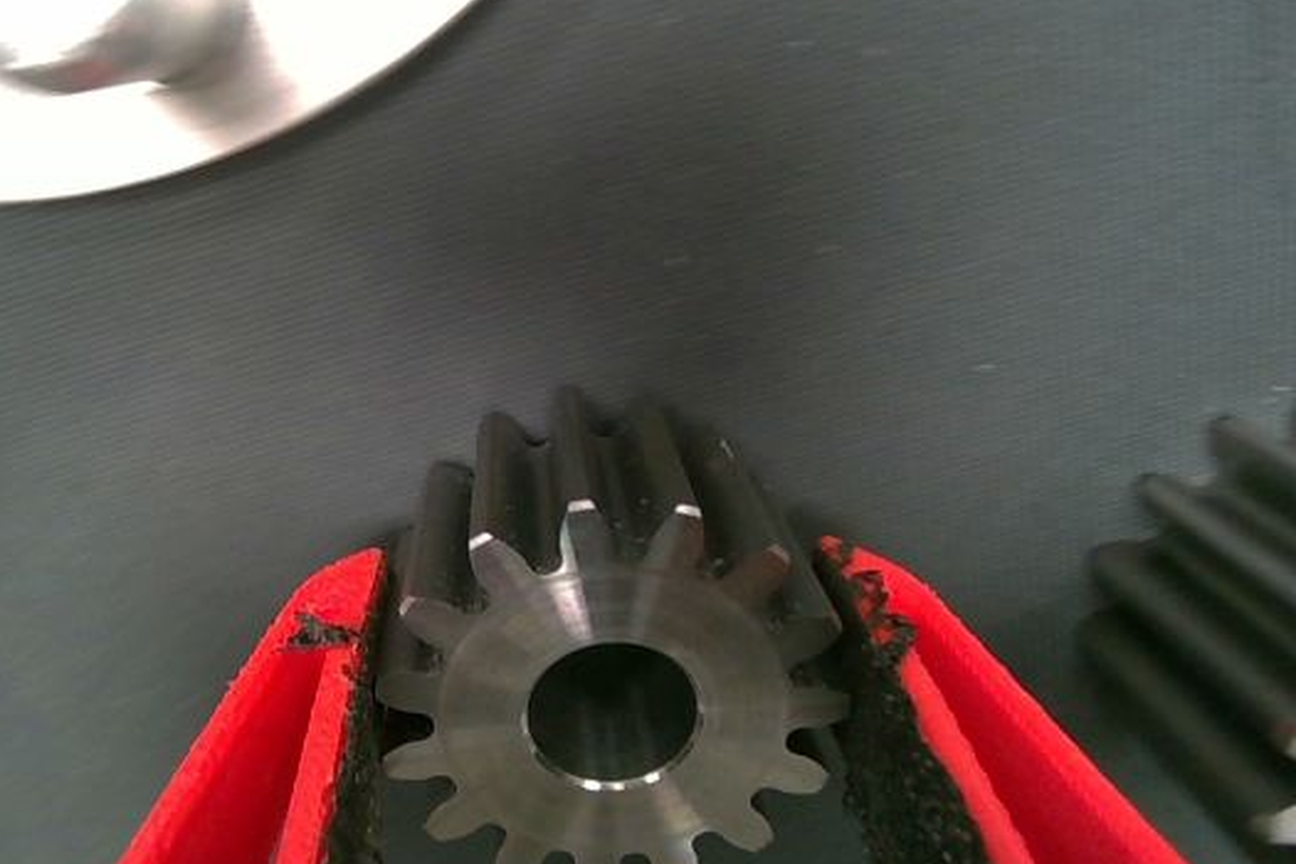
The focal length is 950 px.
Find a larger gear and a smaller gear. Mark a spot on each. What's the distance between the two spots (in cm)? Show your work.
Larger gear: at (610, 697), depth ≈ 8.7 cm
Smaller gear: at (1228, 610), depth ≈ 9.9 cm
Offset in the image plane ≈ 6.6 cm
Depth offset = 9.9 - 8.7 = 1.2 cm
Straight-line distance = sqrt(offset in the image plane^2 + depth offset^2) = sqrt(6.6^2 + 1.2^2) = 6.7 cm
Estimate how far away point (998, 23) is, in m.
0.097
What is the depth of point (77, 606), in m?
0.109
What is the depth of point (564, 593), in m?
0.078
